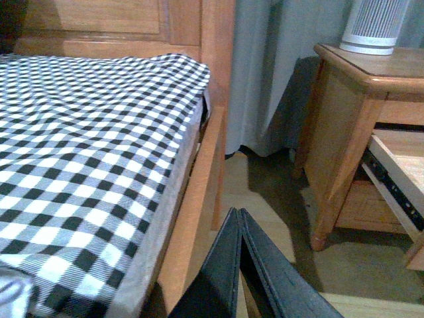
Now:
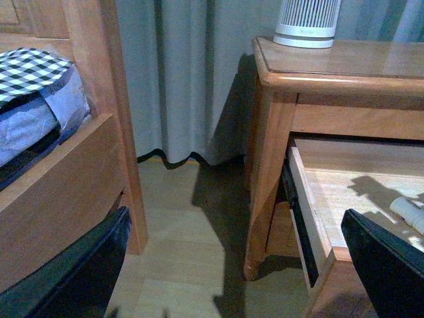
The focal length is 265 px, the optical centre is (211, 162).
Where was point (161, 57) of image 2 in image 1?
hidden
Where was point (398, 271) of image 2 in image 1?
on the gripper
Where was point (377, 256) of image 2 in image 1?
on the gripper
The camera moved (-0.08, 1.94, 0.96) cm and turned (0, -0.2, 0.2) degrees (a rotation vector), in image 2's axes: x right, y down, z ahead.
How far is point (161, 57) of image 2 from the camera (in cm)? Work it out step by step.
Match in image 1: hidden, so can't triangulate
Depth ≈ 84.5 cm
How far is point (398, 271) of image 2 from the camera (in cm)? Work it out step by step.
Match in image 1: it moves with the camera, so can't triangulate
Depth ≈ 7.5 cm
